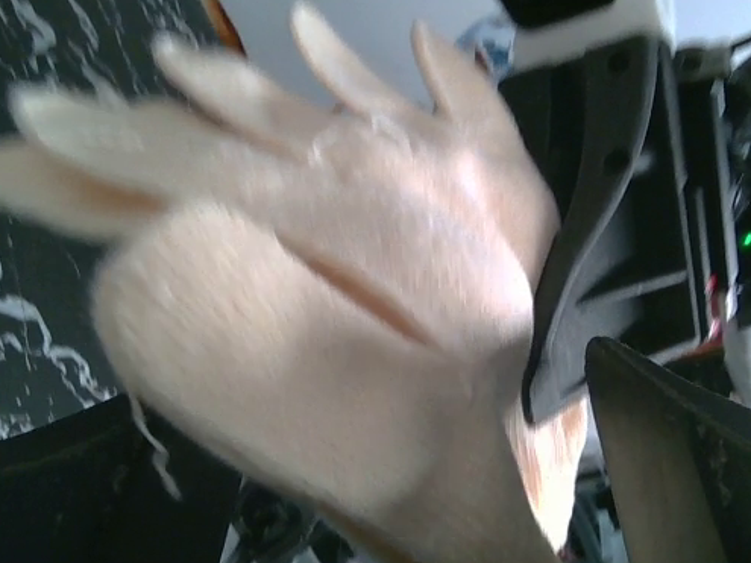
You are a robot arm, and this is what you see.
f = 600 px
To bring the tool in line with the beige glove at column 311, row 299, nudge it left.
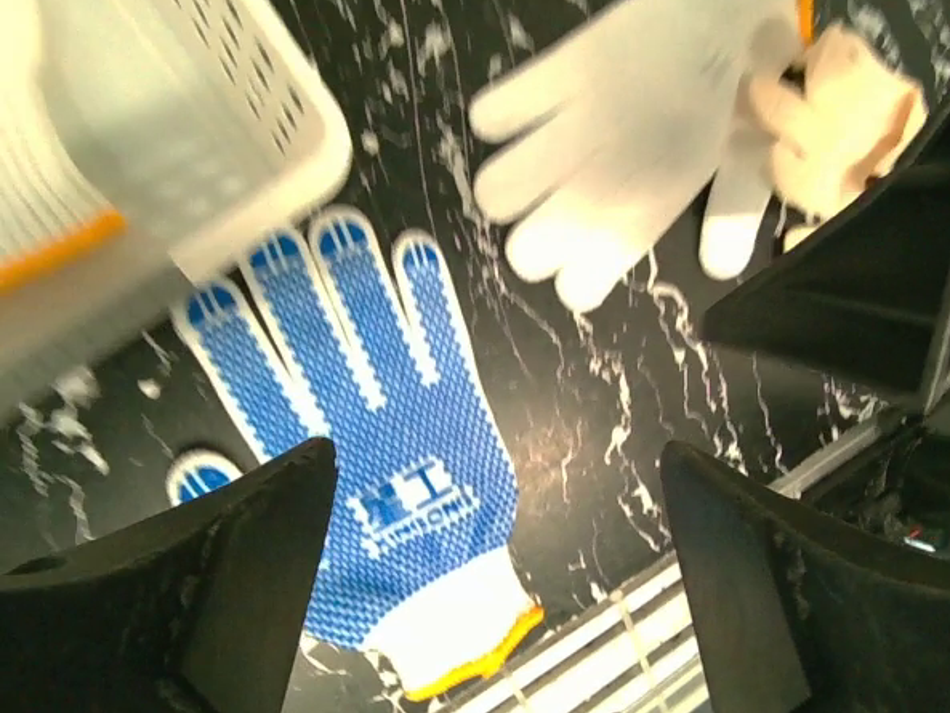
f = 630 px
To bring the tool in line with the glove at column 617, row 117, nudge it right.
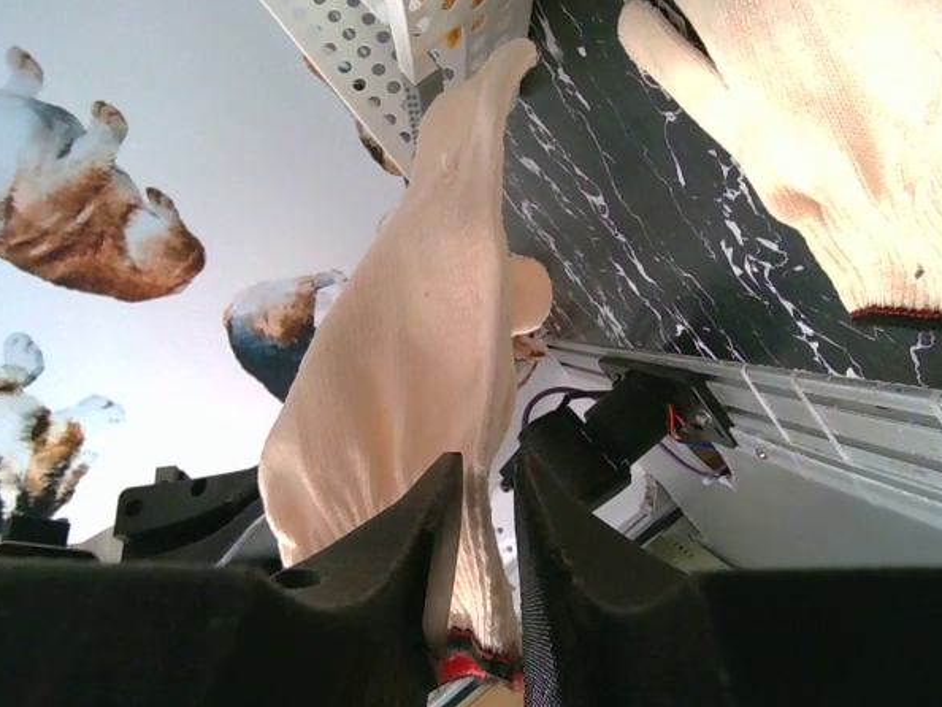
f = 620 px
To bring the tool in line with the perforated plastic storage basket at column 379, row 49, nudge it left.
